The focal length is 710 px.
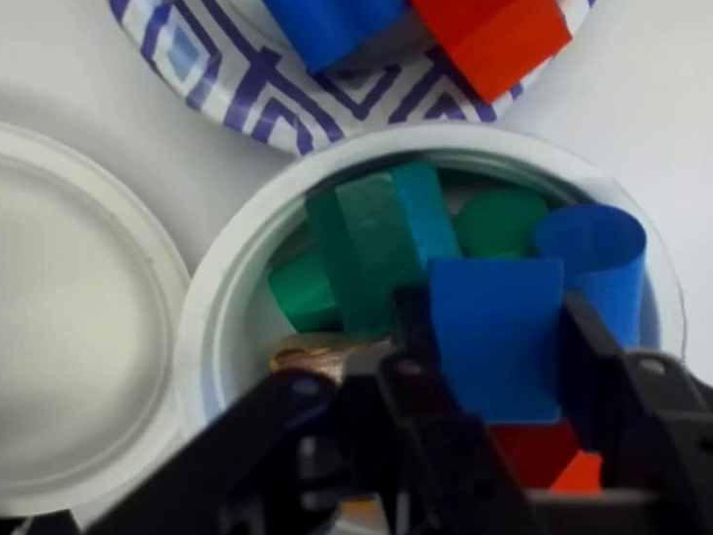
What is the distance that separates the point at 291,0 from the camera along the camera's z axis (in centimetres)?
19.6

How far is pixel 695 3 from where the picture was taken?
0.791 ft

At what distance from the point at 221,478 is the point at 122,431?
0.19 metres

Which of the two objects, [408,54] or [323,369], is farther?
[408,54]

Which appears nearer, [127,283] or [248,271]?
[248,271]

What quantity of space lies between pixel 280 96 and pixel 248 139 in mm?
34

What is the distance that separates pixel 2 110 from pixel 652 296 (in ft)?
0.71

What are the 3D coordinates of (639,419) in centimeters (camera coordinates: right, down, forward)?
(4.4, 2.4, 11.2)

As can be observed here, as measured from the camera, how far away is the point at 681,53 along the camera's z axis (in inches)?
9.72

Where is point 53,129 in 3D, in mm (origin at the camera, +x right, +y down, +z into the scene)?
(-102, -47, 239)

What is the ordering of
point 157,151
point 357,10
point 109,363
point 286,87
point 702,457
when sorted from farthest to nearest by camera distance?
1. point 109,363
2. point 157,151
3. point 286,87
4. point 357,10
5. point 702,457

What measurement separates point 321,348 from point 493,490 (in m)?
0.13

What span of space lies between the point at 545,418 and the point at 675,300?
3.06 inches

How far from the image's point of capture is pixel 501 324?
16.1cm

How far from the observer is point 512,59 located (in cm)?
19.4

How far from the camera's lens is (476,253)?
20.7 centimetres

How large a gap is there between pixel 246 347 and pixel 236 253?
44 mm

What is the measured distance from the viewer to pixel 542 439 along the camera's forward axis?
0.712ft

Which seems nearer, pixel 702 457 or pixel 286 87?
pixel 702 457

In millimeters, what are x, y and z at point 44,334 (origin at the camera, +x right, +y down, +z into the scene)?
(-114, 24, 261)

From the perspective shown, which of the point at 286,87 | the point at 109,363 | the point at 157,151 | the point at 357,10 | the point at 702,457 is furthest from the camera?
the point at 109,363

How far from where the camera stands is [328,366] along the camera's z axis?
0.690 ft

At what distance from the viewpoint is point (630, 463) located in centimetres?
11.5
